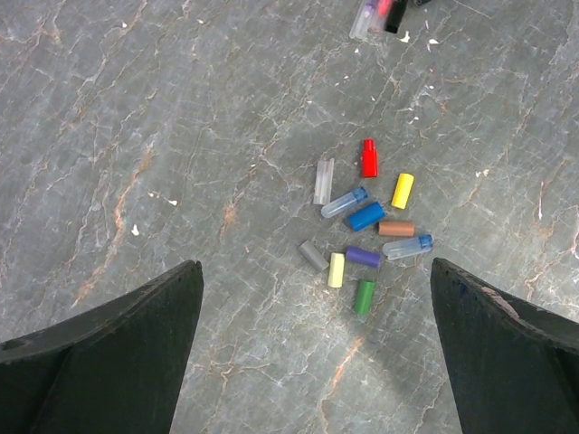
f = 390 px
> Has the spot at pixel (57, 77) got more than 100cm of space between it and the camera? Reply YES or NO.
NO
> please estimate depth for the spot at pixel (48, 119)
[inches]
The spot at pixel (48, 119) sits about 16.3in away.
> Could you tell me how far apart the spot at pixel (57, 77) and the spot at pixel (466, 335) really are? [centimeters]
About 45.3cm.
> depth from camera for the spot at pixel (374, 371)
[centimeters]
Its depth is about 34.7cm.
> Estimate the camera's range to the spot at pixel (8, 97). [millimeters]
Maybe 423mm.
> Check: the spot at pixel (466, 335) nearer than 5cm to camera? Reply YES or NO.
NO
